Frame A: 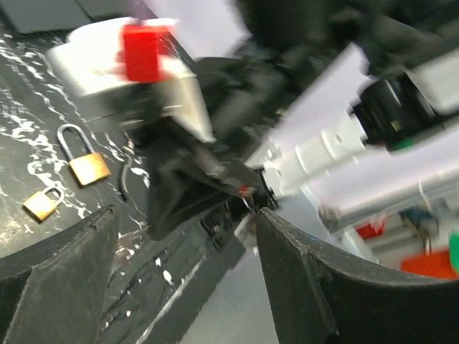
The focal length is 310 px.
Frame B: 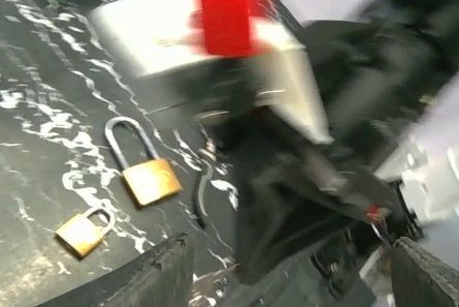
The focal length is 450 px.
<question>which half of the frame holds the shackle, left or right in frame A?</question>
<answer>left</answer>
